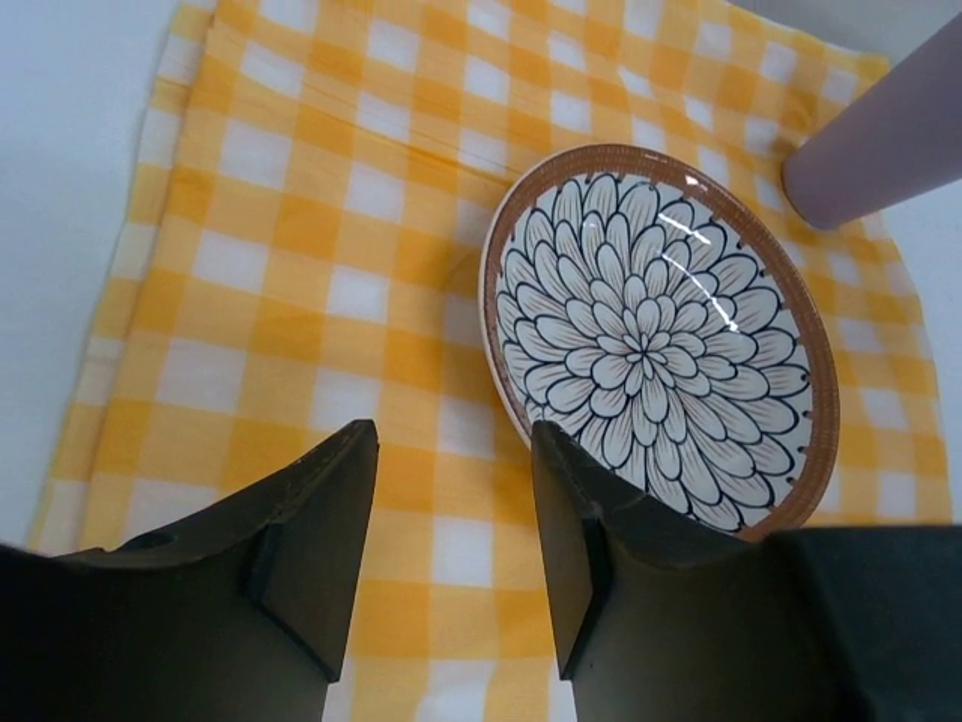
Q: For the plate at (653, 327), what's the left/right correction for the gripper?
A: right by 0.094 m
Q: For the cloth at (358, 136), what's the left/right correction for the gripper?
A: left by 0.052 m
